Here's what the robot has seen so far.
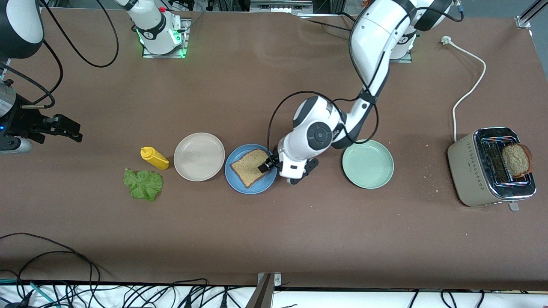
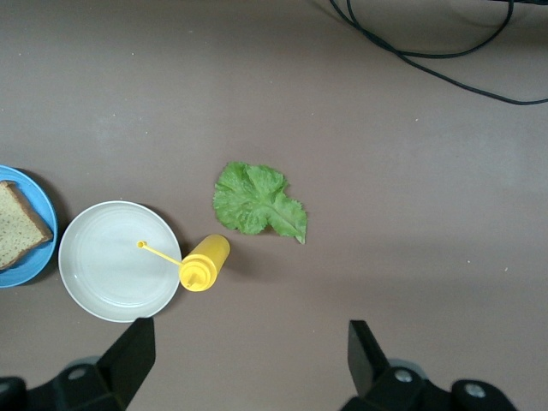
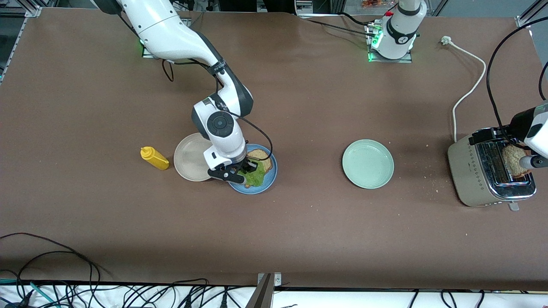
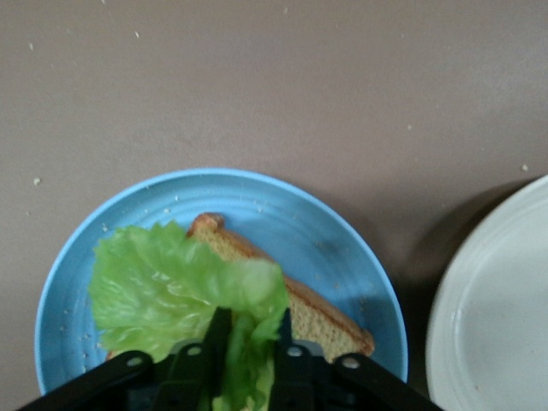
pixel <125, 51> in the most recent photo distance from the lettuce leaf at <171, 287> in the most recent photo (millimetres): 144
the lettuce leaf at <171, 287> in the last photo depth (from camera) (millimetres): 144
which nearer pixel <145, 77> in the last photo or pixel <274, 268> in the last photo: pixel <274, 268> in the last photo
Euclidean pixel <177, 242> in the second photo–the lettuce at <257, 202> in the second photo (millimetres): 143
